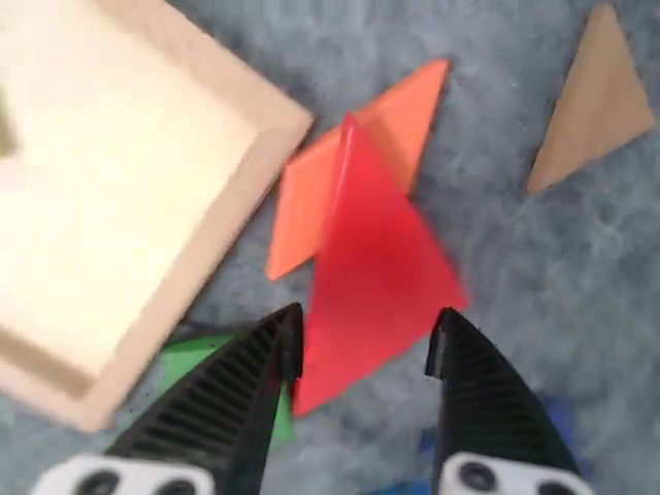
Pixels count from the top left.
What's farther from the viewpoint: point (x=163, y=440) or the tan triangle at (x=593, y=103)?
It would be the tan triangle at (x=593, y=103).
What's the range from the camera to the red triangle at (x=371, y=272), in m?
It's roughly 0.130 metres from the lens.
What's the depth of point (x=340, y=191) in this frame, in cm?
Point (x=340, y=191) sits about 11.8 centimetres away.
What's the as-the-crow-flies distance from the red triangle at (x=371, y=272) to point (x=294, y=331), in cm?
Looks like 2.8 centimetres.
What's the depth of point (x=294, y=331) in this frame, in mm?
About 116 millimetres.
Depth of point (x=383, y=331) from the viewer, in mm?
Somewhere near 138 millimetres.
